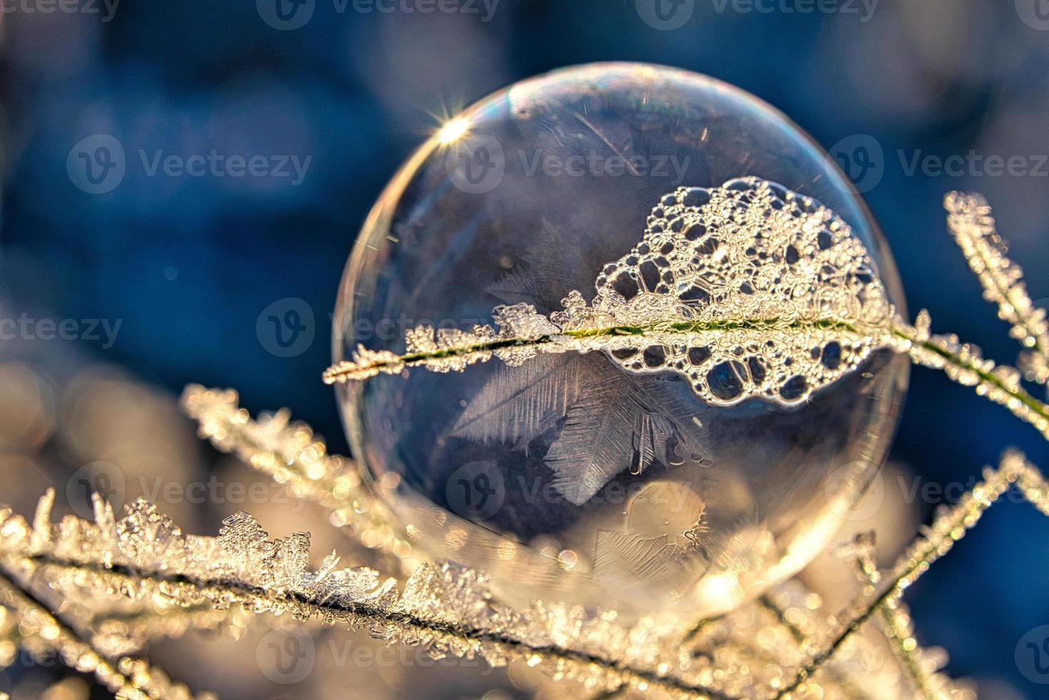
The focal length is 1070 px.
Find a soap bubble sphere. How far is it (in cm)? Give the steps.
Pixel: (586, 417)
Edge pixels: (486, 102), (708, 614)
Span in pixels = sqrt((708 - 486)**2 + (614 - 102)**2) = 558 px
Real span ~ 3.9 cm
Distance from the camera = focal length * real span / span in pixels = 1070 * 3.9 / 558 = 7.5 cm
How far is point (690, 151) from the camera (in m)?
0.075
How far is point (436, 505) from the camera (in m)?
0.077
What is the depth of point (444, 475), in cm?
7.5
